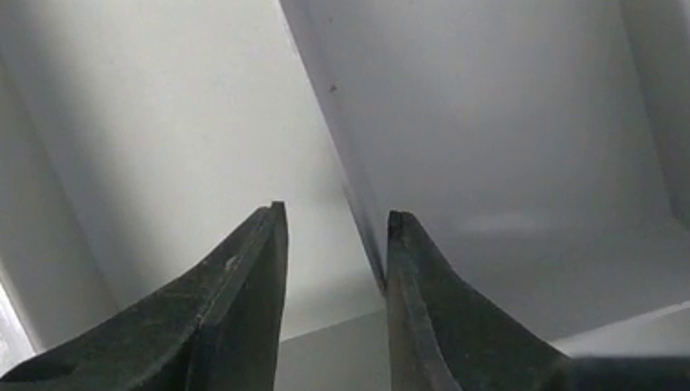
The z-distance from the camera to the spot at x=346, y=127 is 17.0 cm.
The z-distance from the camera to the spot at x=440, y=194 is 17.6 cm.
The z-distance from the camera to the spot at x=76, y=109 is 17.2 cm.
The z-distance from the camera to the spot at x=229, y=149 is 17.4 cm.
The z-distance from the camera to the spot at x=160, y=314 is 9.4 cm.
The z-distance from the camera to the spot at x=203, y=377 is 7.8 cm.
